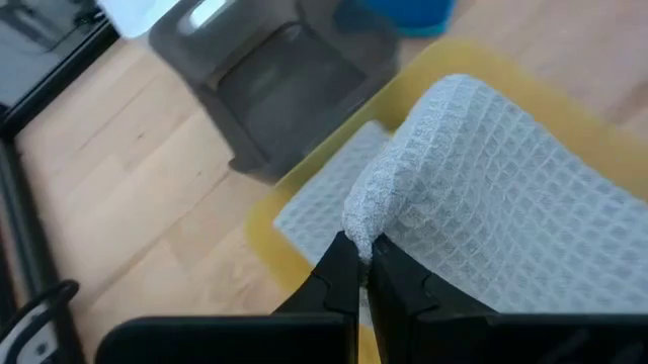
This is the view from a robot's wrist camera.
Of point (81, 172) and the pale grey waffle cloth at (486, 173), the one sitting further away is point (81, 172).
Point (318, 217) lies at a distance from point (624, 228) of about 15cm.
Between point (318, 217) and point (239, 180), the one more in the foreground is point (318, 217).
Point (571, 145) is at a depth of 20cm.
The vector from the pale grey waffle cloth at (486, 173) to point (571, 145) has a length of 10cm.
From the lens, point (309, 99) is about 32cm away.
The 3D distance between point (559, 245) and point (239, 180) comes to 26cm.
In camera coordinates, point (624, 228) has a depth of 14cm.
